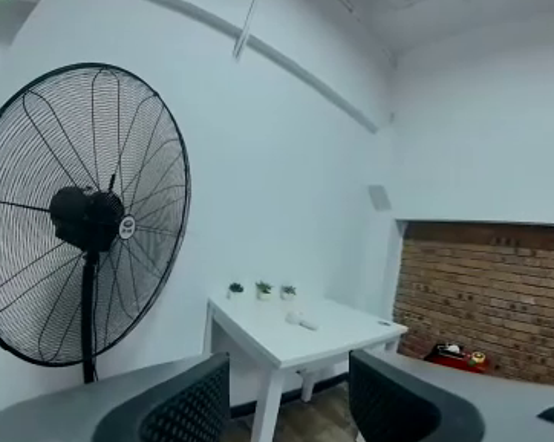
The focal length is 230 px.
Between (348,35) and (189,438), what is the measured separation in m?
2.240

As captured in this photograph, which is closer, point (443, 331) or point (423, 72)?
point (443, 331)

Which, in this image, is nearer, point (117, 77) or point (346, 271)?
point (117, 77)

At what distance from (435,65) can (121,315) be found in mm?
2664

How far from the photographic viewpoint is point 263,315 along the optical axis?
0.889m

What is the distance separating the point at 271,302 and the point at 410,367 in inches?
43.86

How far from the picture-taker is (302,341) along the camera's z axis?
68.1 centimetres

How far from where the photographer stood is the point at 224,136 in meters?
1.069

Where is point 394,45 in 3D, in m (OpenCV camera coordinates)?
(1.079, -1.704, 1.776)

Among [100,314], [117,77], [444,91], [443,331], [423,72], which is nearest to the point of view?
[117,77]

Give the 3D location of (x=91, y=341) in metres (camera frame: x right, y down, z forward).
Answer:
(-0.587, 0.362, 0.556)

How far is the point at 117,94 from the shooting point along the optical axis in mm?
503

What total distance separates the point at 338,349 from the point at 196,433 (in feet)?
2.427

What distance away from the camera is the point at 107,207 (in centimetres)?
53.6

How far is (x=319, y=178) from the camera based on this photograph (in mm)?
1419

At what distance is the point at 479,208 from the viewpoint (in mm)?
1180

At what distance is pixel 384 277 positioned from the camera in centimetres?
160.0

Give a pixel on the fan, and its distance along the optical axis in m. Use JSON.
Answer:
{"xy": [74, 217], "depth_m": 0.481}
